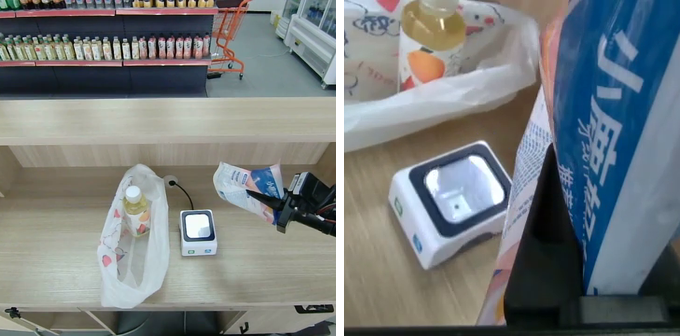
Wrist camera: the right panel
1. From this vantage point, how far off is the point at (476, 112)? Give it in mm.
Close to 397 mm.
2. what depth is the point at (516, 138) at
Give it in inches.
I'd say 16.0 in.
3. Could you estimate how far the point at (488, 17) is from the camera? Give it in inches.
Looks like 14.3 in.
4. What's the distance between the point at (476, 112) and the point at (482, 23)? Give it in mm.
104 mm
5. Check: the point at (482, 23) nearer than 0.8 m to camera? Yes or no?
Yes
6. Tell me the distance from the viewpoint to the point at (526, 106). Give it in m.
0.446 m from the camera.
